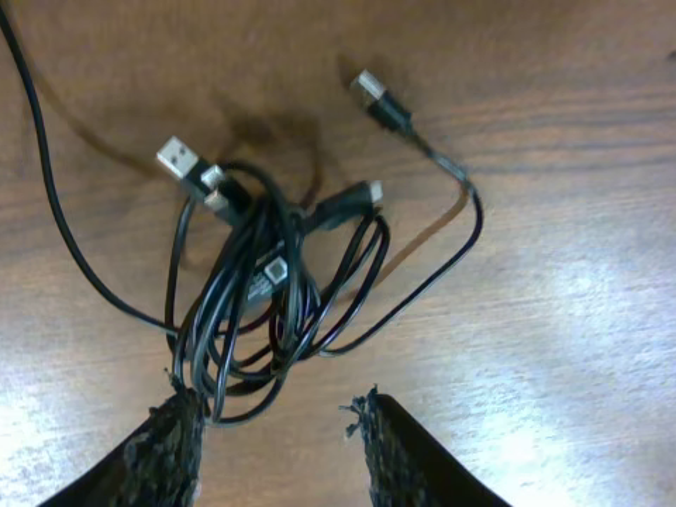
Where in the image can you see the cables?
[264, 288]

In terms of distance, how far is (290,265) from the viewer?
0.564ft

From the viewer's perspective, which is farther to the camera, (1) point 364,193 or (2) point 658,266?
(2) point 658,266

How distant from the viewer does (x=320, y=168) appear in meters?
0.218

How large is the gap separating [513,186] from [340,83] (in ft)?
0.334

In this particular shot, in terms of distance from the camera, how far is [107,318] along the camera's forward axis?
22.0 centimetres

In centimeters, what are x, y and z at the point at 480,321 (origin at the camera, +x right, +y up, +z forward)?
(7.7, -3.7, 25.9)

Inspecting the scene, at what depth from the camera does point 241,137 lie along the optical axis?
0.681 ft

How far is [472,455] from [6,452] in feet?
0.877

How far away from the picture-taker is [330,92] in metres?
0.210

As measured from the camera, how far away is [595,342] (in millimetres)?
276

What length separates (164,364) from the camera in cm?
23.2

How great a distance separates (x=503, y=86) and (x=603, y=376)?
182mm

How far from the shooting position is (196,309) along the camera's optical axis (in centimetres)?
15.9

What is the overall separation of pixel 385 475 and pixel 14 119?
0.680 ft

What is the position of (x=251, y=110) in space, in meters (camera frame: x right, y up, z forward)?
(-0.040, 0.065, 0.205)

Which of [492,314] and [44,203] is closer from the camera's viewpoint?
[44,203]

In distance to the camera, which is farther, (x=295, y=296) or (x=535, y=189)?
(x=535, y=189)
